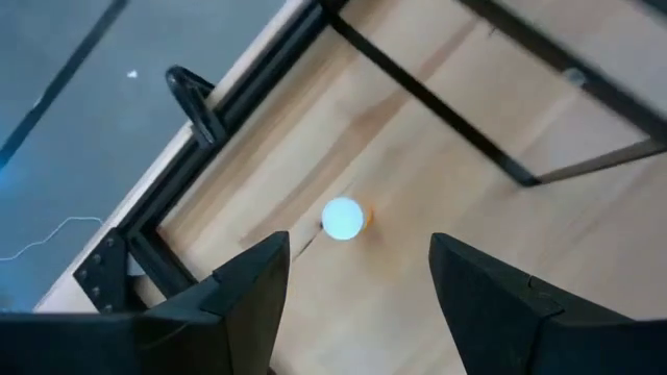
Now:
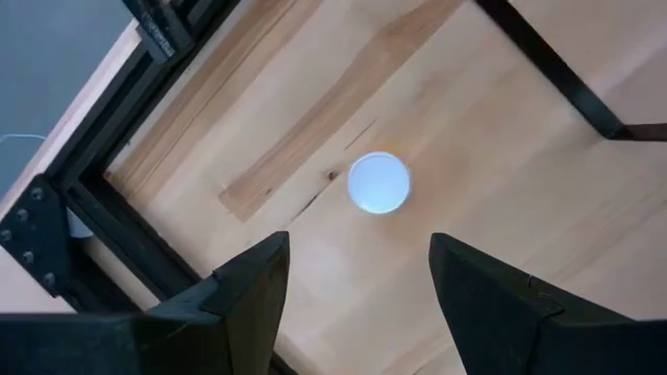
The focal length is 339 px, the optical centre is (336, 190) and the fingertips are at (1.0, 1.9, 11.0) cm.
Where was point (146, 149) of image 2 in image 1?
[188, 208]
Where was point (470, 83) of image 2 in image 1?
[419, 153]
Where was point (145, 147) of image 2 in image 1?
[188, 207]
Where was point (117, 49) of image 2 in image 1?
[176, 140]
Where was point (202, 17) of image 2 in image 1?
[233, 117]
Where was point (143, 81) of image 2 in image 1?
[191, 160]
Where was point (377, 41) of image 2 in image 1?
[352, 127]
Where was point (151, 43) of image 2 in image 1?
[199, 135]
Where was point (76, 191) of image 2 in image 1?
[137, 240]
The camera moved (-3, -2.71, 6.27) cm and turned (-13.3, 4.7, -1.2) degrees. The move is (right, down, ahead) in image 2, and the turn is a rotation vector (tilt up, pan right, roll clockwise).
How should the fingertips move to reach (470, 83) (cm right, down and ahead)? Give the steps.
Match in image 1: (419, 153)
Lens distortion: small
Corrected for the turn = (419, 153) rotated by (13.3, -4.7, 1.2) degrees = (395, 73)
Parallax in x = 395 − 470 = -75 px
Pixels from centre = 395 − 336 = 59 px
Depth = (focal length × move right − pixels from centre × move ahead) / parallax = (339 × (-3) − 59 × 6.27) / (-75) = (-1017 − 369.93) / (-75) = -1386.93 / (-75) = 18.5 cm
Right of the camera = (x − centre x) × depth / focal length = (470 − 336) × 18.5 / 339 = 7.3 cm
Down from the camera = (y − centre y) × depth / focal length = (83 − 190) × 18.5 / 339 = -5.8 cm
Offset = (right, down, depth) − fingertips = (7.3, -5.8, 18.5) − (1.0, 1.9, 11.0) = (6.3, -7.7, 7.5) cm
Between the fingers? no
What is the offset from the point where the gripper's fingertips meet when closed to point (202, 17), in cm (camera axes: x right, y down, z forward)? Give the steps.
Match in image 1: (233, 117)
Lens distortion: small
Corrected for the turn = (233, 117) rotated by (13.3, -4.7, 1.2) degrees = (194, 22)
Parallax in x = 194 − 202 = -8 px, too small to triangulate
Depth ≈ 18.7 cm
Right of the camera ≈ -7.5 cm
Down from the camera ≈ -9.7 cm
Offset = (right, down, depth) − fingertips = (-7.5, -9.7, 18.7) − (1.0, 1.9, 11.0) = (-8.5, -11.6, 7.7) cm
Between the fingers? no
